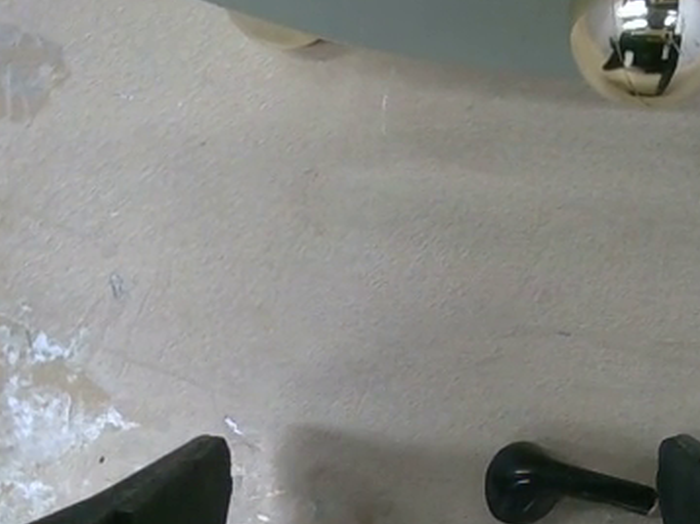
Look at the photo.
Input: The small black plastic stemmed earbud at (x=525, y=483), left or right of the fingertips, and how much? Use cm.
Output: 1.6 centimetres to the right.
